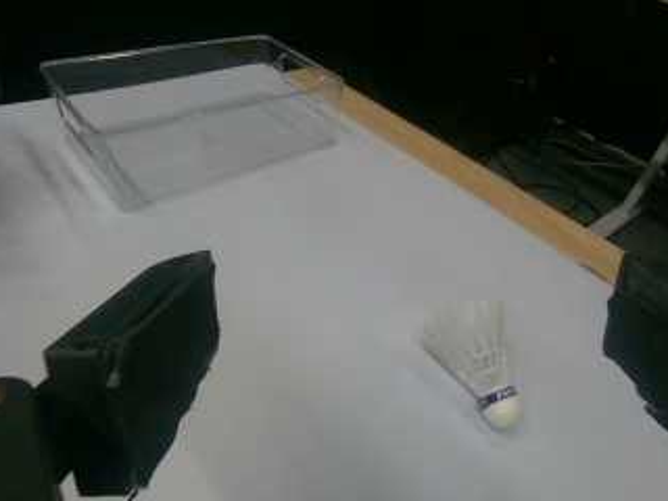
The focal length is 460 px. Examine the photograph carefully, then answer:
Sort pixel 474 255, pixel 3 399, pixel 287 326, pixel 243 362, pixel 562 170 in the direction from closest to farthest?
1. pixel 3 399
2. pixel 243 362
3. pixel 287 326
4. pixel 474 255
5. pixel 562 170

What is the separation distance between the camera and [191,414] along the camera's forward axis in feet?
0.940

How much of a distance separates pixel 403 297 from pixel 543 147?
1.835 m

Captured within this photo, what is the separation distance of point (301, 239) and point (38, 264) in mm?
206

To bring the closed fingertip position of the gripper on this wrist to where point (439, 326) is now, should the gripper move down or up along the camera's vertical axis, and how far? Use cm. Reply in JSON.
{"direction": "down", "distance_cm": 4.5}

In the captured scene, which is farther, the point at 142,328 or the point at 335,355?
the point at 335,355

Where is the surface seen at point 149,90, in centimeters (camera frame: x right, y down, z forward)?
(-23.2, -20.2, 58.8)

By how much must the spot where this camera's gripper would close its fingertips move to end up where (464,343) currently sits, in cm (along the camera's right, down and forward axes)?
(7.0, 5.5, 18.2)

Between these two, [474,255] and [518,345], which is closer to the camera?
[518,345]

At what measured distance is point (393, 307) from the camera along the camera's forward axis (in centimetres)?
36.4

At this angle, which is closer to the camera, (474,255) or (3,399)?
(3,399)

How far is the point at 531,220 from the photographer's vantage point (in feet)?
1.614

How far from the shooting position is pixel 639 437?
0.297m

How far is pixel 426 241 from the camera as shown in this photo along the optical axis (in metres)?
0.429

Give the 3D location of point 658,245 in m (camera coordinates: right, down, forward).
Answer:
(1.155, -0.019, 1.529)

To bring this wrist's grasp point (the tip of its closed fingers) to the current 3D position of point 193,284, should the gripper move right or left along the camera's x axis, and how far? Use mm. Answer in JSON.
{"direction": "left", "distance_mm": 41}

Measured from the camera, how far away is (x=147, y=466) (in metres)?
0.068

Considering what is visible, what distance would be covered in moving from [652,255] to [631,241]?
0.082 m

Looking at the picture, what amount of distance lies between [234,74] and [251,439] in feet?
1.489

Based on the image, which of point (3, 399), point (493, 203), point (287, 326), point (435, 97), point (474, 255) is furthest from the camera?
point (435, 97)

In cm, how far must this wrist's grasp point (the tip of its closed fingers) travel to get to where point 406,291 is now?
27.3

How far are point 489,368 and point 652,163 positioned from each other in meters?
1.538

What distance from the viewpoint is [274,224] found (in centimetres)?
42.6

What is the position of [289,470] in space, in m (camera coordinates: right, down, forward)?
(-0.026, 0.128, 0.266)

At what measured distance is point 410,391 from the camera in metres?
0.310

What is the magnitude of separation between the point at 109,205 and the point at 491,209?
0.375 meters

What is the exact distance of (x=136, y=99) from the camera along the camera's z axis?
0.569 meters
